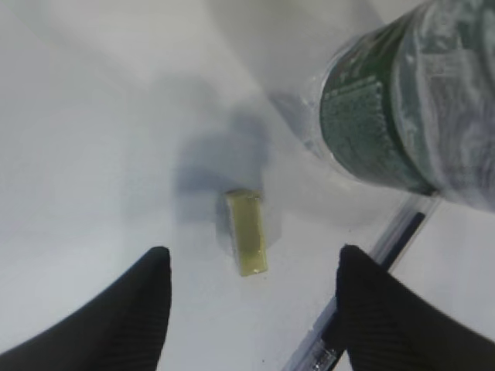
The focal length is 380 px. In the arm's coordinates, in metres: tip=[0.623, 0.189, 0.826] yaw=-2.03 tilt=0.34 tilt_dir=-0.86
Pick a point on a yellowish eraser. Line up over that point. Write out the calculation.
Yellowish eraser: pixel (248, 232)
Where the gripper would land: (243, 249)
Error right in the image ≈ 0.002 m
Error up in the image ≈ 0.008 m
Image right, in the arm's axes = (cos(yaw), sin(yaw)) = (cos(-2.03), sin(-2.03)) = (-0.443, -0.896)
Image up, in the arm's axes = (-sin(yaw), cos(yaw)) = (0.896, -0.443)
Move = error right × image right + error up × image up = 0.002 × (-0.443, -0.896) + 0.008 × (0.896, -0.443) = (0.006, -0.005) m
Target = tip + move = (0.623, 0.189) + (0.006, -0.005) = (0.629, 0.184) m
Distance to move = √(0.006² + (-0.005)²) = 0.008 m
Lined up before the move (within 0.02 m)? 0.008 < 0.02, so yes
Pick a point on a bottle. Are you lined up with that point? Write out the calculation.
Bottle: pixel (401, 108)
Where the gripper would land: (243, 249)
Error right in the image ≈ 0.028 m
Error up in the image ≈ 0.049 m
Image right, in the arm's axes = (cos(yaw), sin(yaw)) = (cos(-2.03), sin(-2.03)) = (-0.443, -0.896)
Image up, in the arm's axes = (-sin(yaw), cos(yaw)) = (0.896, -0.443)
Move = error right × image right + error up × image up = 0.028 × (-0.443, -0.896) + 0.049 × (0.896, -0.443) = (0.032, -0.047) m
Target = tip + move = (0.623, 0.189) + (0.032, -0.047) = (0.655, 0.142) m
Distance to move = √(0.032² + (-0.047)²) = 0.057 m
Lined up (within 0.02 m)? 0.057 ≥ 0.02, so no
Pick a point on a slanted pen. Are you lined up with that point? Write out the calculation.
Slanted pen: pixel (387, 248)
Where the gripper would land: (243, 249)
Error right in the image ≈ 0.070 m
Error up in the image ≈ -0.006 m
Image right, in the arm's axes = (cos(yaw), sin(yaw)) = (cos(-2.03), sin(-2.03)) = (-0.443, -0.896)
Image up, in the arm's axes = (-sin(yaw), cos(yaw)) = (0.896, -0.443)
Move = error right × image right + error up × image up = 0.070 × (-0.443, -0.896) + (-0.006) × (0.896, -0.443) = (-0.036, -0.060) m
Target = tip + move = (0.623, 0.189) + (-0.036, -0.060) = (0.587, 0.129) m
Distance to move = √((-0.036)² + (-0.060)²) = 0.070 m
Lined up (within 0.02 m)? 0.070 ≥ 0.02, so no
